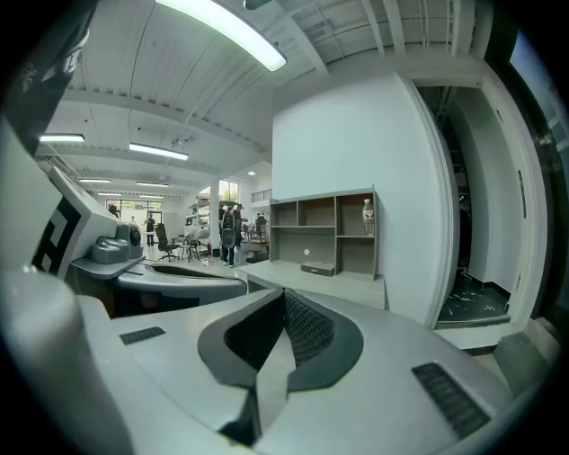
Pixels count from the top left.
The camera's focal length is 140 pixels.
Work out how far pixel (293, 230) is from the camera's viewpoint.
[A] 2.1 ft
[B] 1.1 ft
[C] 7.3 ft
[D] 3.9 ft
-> D
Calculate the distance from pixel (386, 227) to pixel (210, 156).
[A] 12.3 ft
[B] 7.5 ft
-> A
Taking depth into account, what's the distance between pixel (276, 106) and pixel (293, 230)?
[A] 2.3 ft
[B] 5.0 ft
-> B
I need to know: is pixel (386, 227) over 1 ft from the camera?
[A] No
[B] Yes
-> B
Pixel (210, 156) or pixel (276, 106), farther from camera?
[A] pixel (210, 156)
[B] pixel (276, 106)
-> A
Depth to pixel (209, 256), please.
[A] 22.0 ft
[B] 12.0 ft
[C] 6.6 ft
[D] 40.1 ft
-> B
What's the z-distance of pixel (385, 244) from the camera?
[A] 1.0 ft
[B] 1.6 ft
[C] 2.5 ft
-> C
